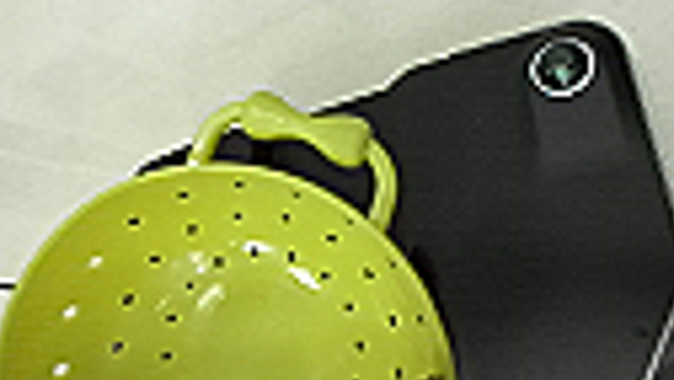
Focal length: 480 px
Input: What's the as-the-crow-flies distance from the spot at (564,152) to the spot at (532,77)? Give it in centimeters.
Output: Around 7.7 cm.
Input: For this photo, is the spot at (558,280) or the spot at (521,61) closer to the camera?
Output: The spot at (558,280).
Input: Answer this for the image: the spot at (564,152) closer to the camera than the spot at (441,29)? (Y/N)
Output: Y.
Input: Tell which is farther away: the spot at (243,29) or the spot at (548,334).
Output: The spot at (243,29).
